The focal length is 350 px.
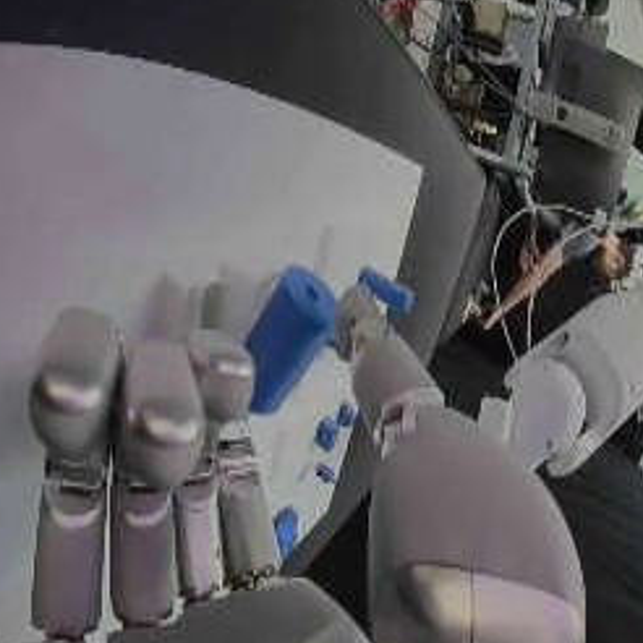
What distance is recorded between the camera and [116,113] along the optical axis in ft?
0.294

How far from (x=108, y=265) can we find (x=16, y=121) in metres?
0.048

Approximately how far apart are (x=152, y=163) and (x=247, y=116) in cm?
4.4

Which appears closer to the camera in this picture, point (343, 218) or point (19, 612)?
point (19, 612)

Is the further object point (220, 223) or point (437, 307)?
point (437, 307)

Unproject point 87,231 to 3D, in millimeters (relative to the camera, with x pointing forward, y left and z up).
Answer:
(94, 72, 25)

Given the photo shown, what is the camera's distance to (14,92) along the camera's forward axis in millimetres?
63

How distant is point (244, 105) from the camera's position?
129 mm

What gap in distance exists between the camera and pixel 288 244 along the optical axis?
183 millimetres

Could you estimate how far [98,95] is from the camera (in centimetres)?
8.3

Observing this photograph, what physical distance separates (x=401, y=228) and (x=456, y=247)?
0.959ft

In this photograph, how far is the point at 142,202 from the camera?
10.8 cm

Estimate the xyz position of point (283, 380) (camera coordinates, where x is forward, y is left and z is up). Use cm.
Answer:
(16.2, 1.8, -2.2)

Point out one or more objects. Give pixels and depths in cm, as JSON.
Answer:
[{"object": "blue block", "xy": [291, 333], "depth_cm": 15.2}]

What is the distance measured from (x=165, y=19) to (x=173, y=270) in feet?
0.240

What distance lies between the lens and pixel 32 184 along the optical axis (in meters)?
0.075

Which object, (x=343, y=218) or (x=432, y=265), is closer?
(x=343, y=218)

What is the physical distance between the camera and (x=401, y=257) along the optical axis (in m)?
0.344
